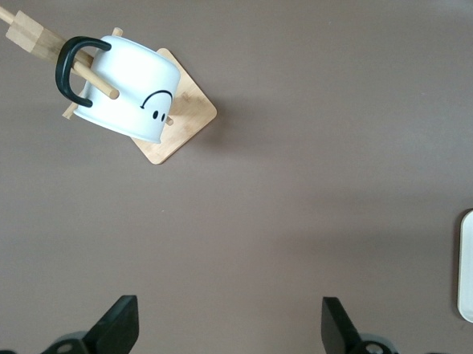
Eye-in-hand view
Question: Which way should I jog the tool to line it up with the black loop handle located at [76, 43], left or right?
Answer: Left.

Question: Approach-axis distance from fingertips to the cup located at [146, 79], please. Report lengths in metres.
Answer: Approx. 0.151 m.

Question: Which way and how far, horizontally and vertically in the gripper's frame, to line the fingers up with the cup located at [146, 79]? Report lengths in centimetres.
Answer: Left: 9.0 cm, then up: 16.2 cm.

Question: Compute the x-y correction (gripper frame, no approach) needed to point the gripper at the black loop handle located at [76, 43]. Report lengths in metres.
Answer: Left: 0.144 m, then up: 0.187 m.

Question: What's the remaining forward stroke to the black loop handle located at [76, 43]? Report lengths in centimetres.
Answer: Approx. 12.6 cm.

